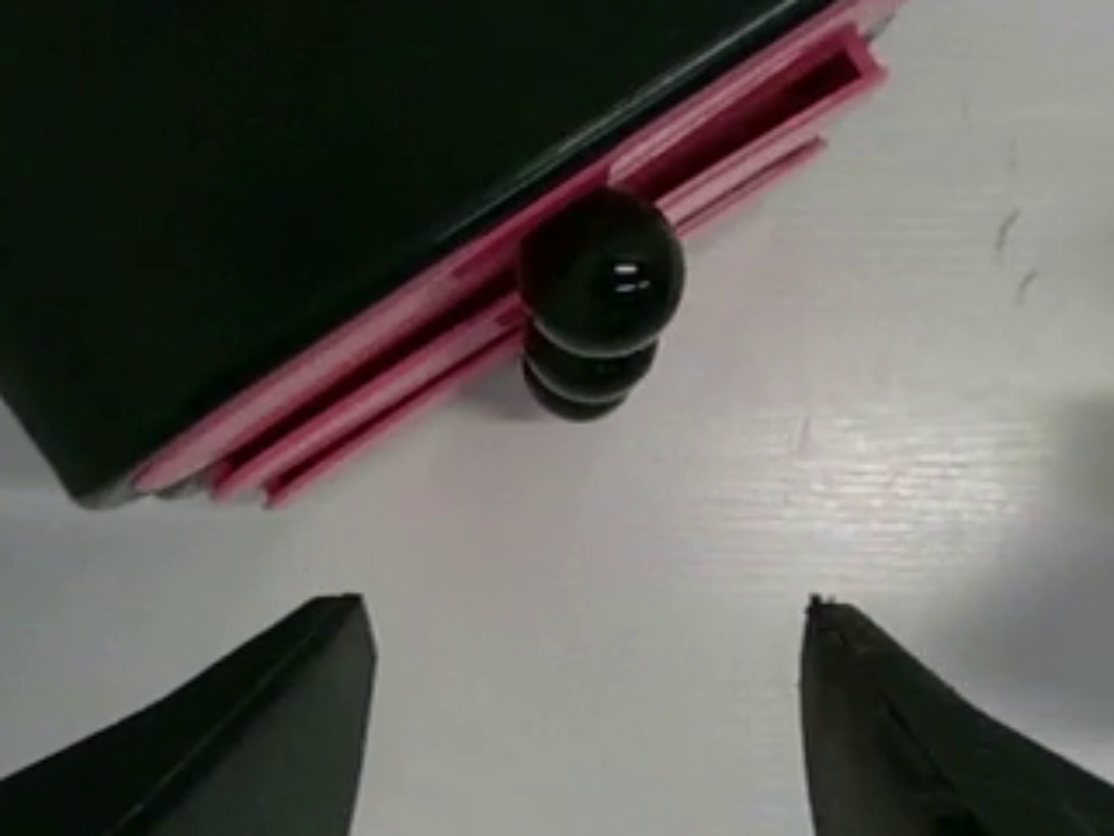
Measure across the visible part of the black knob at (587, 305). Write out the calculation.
True span: about 2.7 cm
Edges: (525, 305), (678, 305)
Span in the image = 678 - 525 = 153 px
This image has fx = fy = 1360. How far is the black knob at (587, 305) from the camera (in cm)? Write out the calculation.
Depth = focal length * true span / span in the image = 1360 * 2.7 / 153 = 24.0 cm
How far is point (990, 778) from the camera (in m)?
0.092
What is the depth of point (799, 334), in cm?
40.8
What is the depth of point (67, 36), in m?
0.208
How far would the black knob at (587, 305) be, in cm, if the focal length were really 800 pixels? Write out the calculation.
Depth = focal length * true span / span in the image = 800 * 2.7 / 153 = 14.1 cm
